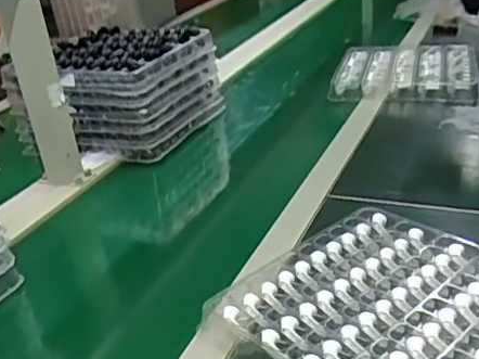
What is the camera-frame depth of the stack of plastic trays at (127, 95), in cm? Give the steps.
Edges: (6, 95), (222, 95)
True size across the view ≈ 36.3 cm
Size in the image = 222 − 6 = 216 px
Focal length ≈ 600 px
Depth = focal length × true size / size in the image = 600 × 36.3 / 216 = 100.8 cm
